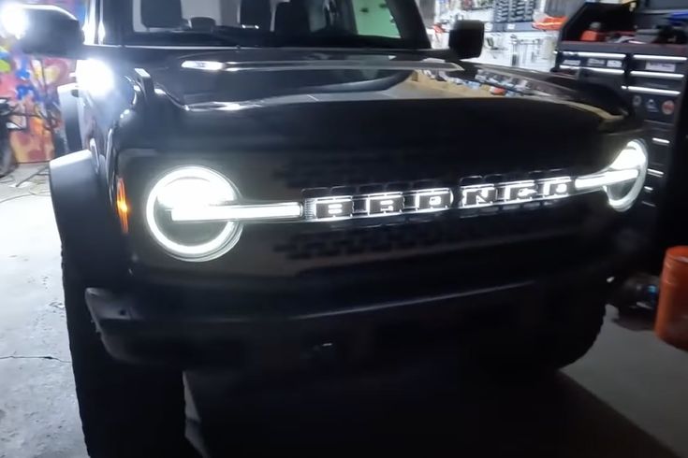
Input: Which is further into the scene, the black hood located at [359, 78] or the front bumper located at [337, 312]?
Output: the black hood
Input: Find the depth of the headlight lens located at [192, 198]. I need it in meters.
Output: approximately 2.24 meters
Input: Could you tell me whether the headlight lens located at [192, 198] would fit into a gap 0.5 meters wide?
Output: yes
